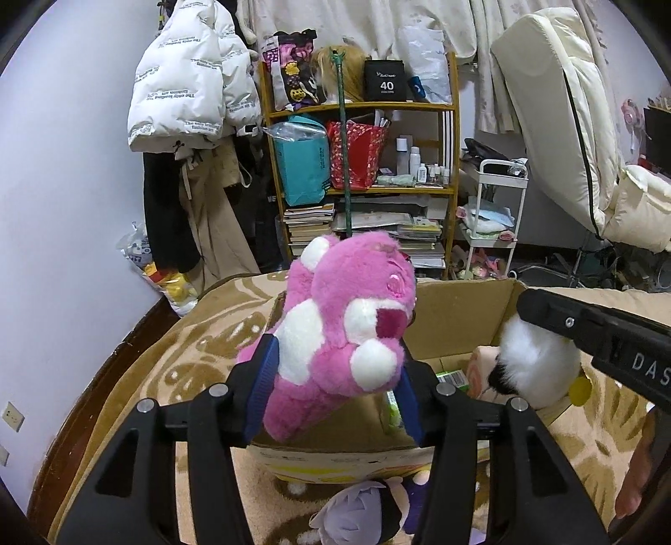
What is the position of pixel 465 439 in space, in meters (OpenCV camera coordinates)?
(0.036, 0.044, 0.052)

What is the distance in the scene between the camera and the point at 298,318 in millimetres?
108

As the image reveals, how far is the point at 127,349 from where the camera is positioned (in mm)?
819

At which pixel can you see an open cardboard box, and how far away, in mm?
[461, 302], 233 mm

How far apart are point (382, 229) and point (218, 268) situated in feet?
2.279

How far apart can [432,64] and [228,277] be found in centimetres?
115.9

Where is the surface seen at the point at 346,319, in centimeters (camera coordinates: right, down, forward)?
(0.6, 1.7, 9.7)

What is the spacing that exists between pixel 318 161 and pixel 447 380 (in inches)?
32.25

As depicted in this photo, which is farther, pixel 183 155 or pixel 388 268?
pixel 183 155

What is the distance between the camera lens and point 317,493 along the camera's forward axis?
16.4cm

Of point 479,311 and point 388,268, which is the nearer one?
point 388,268

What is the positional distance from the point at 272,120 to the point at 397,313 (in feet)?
3.075

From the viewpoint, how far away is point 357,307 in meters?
0.095

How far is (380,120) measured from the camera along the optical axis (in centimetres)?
78.1

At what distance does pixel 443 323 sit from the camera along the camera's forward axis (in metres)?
0.246

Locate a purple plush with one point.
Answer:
[357,511]

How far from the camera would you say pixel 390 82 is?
697 mm

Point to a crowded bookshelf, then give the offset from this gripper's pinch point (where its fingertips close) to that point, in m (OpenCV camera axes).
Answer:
(360, 184), offset (0.104, -0.359, 0.770)

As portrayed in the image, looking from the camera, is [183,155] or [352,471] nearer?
[352,471]

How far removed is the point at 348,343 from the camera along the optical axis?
0.098 meters
